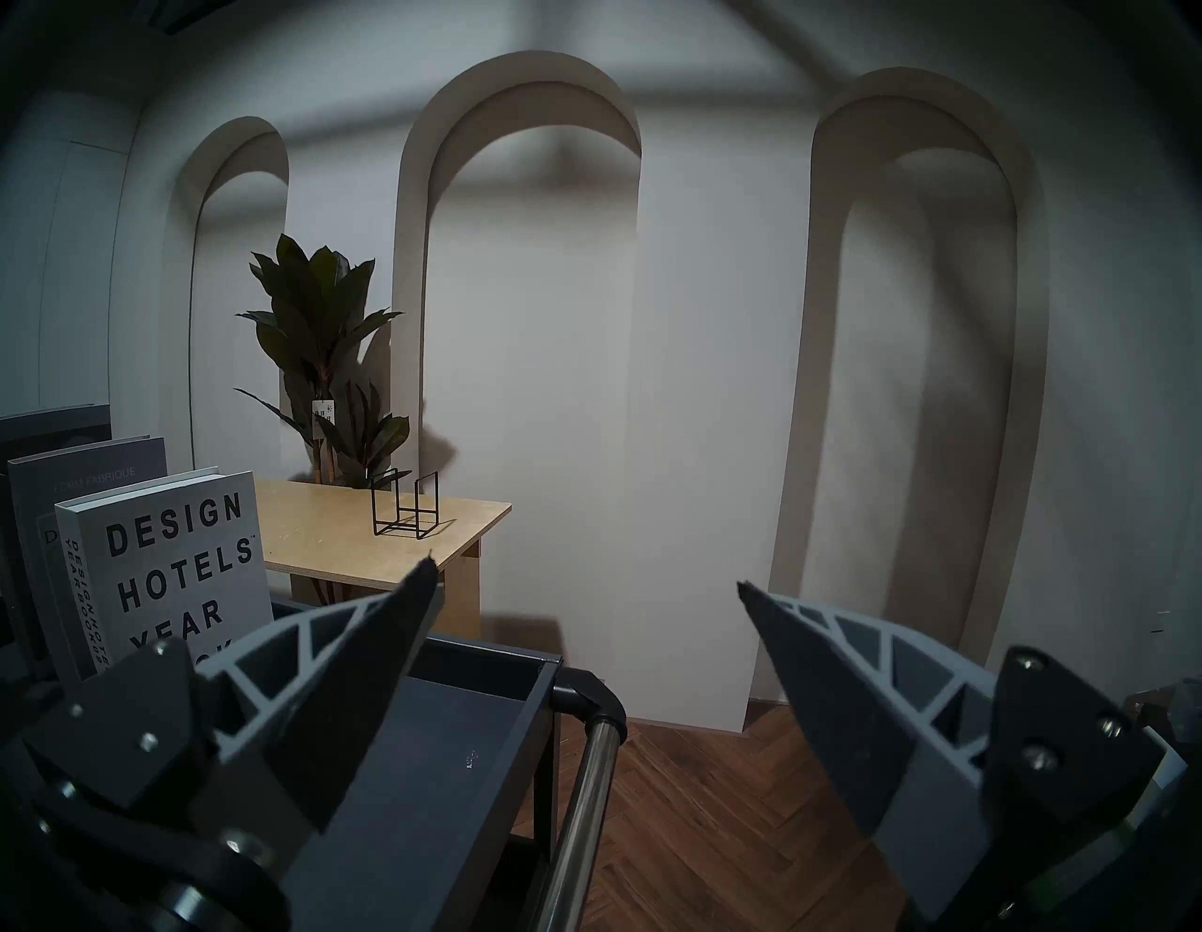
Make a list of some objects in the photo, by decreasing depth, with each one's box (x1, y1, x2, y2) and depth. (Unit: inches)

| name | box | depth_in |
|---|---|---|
| green leafy plant | [235, 235, 408, 485] | 51.3 |
| black wire rack | [370, 468, 440, 539] | 45.8 |
| light wooden table | [254, 477, 511, 638] | 41.1 |

